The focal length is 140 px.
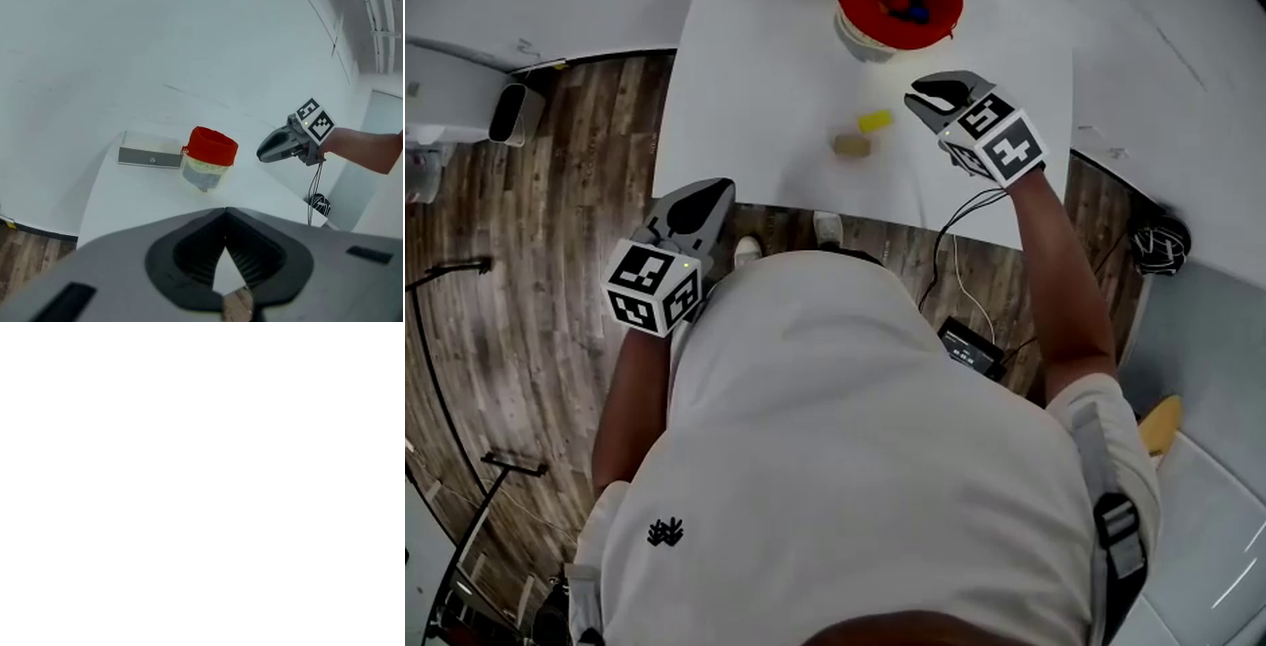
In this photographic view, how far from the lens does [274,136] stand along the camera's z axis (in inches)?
12.82

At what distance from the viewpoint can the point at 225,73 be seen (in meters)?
0.569

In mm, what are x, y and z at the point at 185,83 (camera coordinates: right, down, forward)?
(-78, -331, 543)

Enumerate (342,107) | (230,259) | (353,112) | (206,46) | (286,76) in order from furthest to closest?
(353,112) > (342,107) > (286,76) > (206,46) > (230,259)

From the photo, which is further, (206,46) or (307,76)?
(307,76)

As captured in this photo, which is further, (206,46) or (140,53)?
(206,46)

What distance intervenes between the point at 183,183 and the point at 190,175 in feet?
0.147

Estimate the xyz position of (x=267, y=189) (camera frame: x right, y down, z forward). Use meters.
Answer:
(0.323, 0.151, 0.633)

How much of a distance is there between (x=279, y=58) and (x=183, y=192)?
0.887 m

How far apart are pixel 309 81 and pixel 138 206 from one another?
130.7 centimetres

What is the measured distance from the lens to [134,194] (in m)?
0.375

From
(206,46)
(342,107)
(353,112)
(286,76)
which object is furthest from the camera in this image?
(353,112)

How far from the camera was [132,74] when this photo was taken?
0.461 m

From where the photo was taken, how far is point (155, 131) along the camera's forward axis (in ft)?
1.984

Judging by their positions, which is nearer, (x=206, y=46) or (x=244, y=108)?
(x=206, y=46)

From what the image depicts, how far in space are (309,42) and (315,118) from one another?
1.038 meters

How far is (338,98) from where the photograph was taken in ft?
3.370

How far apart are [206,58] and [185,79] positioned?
0.449 feet

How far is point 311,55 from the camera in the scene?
651 mm

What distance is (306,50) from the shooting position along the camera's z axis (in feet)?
2.036

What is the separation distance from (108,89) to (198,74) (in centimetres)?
38.1

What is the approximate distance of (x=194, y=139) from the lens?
0.449m

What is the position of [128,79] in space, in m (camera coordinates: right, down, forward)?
(-0.297, -0.306, 0.467)
